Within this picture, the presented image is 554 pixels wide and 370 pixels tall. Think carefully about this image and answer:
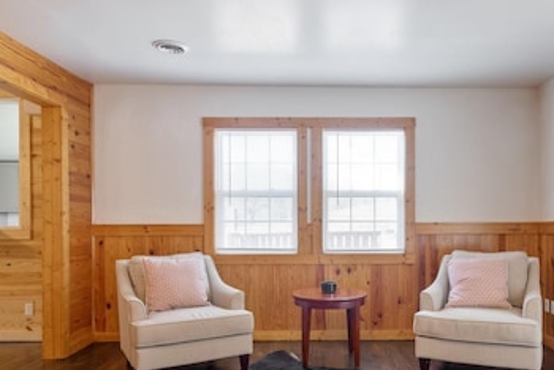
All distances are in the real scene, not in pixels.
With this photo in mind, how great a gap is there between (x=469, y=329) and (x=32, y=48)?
11.8 ft

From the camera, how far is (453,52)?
320 centimetres

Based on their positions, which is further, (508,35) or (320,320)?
(320,320)

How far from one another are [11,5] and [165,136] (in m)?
1.62

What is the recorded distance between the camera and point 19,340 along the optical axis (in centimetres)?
411

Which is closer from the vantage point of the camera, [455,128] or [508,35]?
[508,35]

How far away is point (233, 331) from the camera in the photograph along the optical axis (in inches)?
117

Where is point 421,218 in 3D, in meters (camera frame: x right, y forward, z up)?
(1.36, 3.91, -0.32)

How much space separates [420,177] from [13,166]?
16.9ft

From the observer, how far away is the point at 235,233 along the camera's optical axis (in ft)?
13.6

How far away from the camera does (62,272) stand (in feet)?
12.2

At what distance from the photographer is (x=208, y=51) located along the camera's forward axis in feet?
11.2

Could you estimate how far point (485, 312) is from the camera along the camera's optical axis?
2.78 metres

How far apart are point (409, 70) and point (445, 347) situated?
2200 millimetres

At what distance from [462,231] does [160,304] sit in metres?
2.66

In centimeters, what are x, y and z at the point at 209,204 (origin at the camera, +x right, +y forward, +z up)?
(-59, 412, -20)

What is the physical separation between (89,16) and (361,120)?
7.36ft

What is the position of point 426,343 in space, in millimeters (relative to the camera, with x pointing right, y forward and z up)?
(1009, 2749, -1069)

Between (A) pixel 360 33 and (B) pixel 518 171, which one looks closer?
(A) pixel 360 33

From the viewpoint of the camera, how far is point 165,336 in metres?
2.83

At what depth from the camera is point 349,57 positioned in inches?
133
